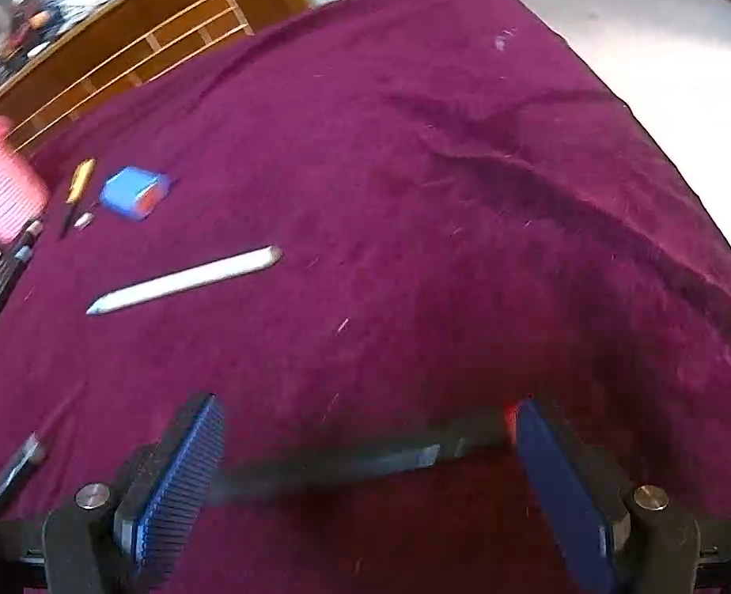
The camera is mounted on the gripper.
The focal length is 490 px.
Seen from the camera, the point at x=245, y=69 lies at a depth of 43 cm.
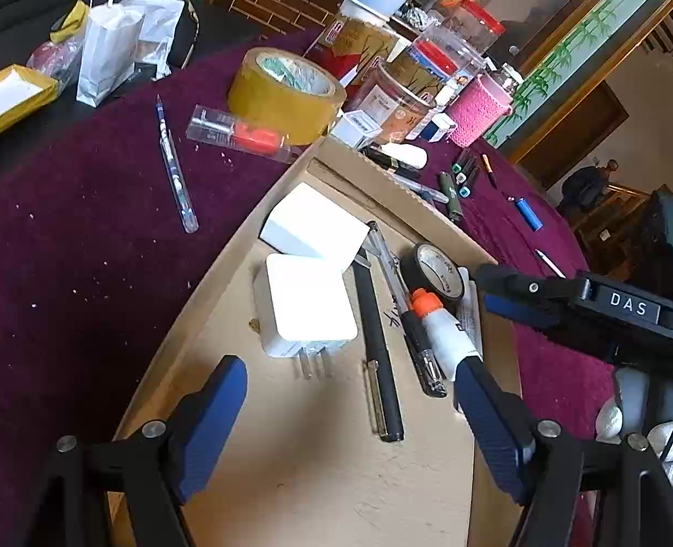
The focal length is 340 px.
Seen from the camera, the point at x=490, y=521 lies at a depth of 15 cm.
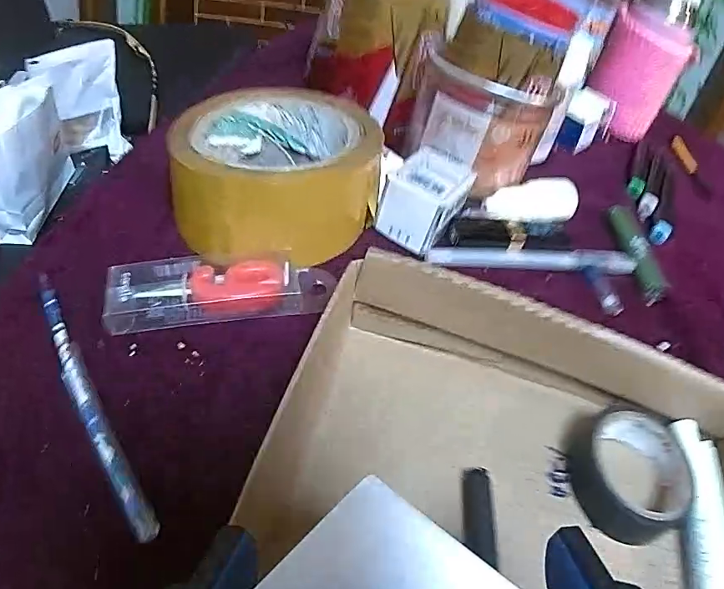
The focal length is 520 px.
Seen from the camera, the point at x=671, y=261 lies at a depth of 33 cm.
